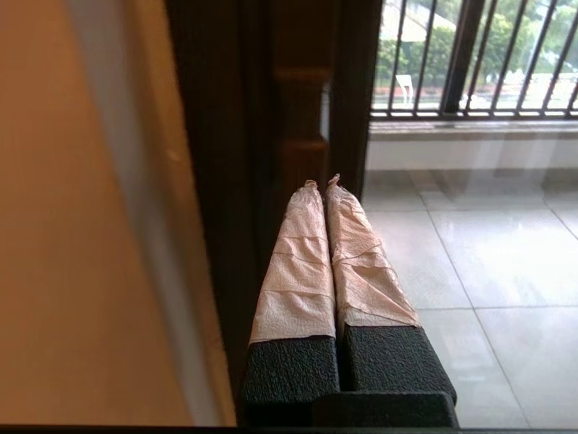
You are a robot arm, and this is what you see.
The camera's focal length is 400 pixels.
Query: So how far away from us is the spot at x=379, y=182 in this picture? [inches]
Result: 80.0
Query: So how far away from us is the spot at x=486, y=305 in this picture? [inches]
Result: 58.3
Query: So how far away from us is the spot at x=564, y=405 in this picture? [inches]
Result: 47.3
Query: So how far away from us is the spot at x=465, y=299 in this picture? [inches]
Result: 59.3
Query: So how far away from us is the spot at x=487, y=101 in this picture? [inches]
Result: 77.8
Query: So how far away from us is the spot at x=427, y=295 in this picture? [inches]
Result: 60.0
